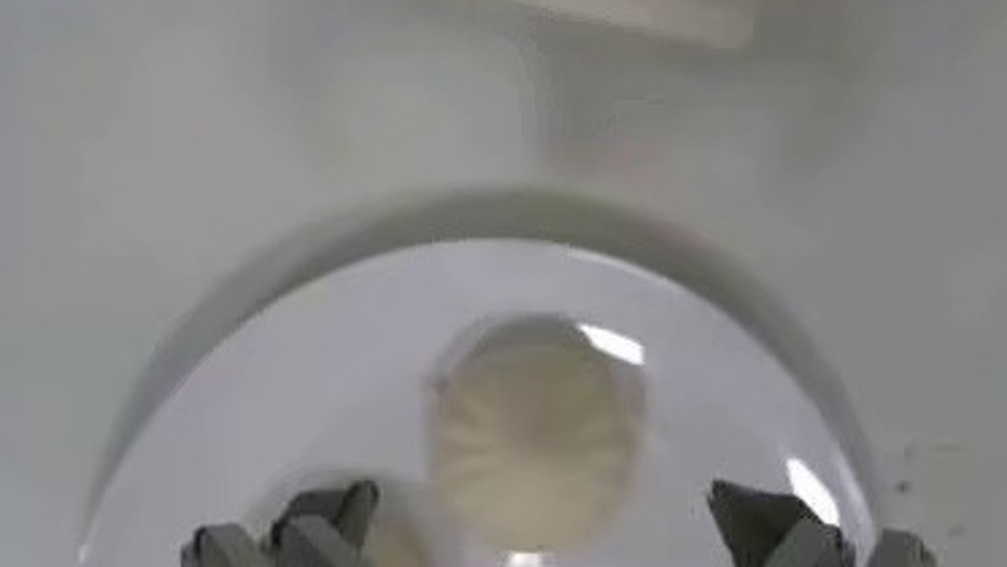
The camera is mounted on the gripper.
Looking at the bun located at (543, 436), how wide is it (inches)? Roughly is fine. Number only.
3
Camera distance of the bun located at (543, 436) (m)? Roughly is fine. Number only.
0.33
